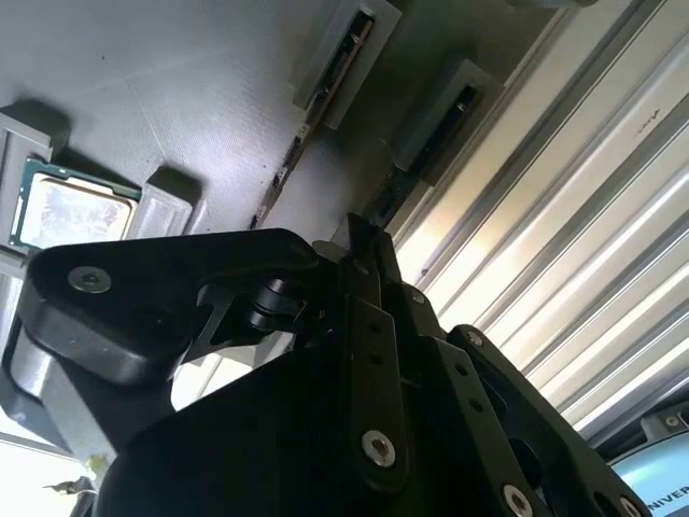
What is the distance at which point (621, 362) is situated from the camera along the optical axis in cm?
21.7

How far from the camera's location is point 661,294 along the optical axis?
19.6 centimetres

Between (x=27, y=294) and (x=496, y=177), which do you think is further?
(x=496, y=177)

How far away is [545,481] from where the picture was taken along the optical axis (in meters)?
0.09

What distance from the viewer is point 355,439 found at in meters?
0.06

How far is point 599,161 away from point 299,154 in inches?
4.48

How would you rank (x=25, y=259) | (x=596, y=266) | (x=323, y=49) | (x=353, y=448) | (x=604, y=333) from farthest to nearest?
1. (x=604, y=333)
2. (x=596, y=266)
3. (x=25, y=259)
4. (x=323, y=49)
5. (x=353, y=448)

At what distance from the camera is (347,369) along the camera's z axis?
0.08m

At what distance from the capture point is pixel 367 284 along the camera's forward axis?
116 millimetres

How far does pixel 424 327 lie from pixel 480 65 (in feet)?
0.29

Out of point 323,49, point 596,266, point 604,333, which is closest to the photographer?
point 323,49

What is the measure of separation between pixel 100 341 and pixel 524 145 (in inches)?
5.89

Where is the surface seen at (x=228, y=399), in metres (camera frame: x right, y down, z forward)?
(-0.019, 0.024, 0.071)

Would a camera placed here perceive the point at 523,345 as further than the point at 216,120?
Yes

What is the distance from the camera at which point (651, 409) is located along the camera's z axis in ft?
0.78

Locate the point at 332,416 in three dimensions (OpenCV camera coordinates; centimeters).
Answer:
(-0.2, 2.6, 7.1)

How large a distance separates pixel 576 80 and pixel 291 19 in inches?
3.89

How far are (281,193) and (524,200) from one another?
96 mm

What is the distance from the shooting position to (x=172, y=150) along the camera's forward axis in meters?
0.14

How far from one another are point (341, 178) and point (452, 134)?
0.04 meters

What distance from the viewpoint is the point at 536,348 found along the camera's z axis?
0.21m

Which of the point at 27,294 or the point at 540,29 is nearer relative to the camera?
the point at 27,294

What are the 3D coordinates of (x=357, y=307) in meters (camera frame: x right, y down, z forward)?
(0.003, 0.012, 0.099)
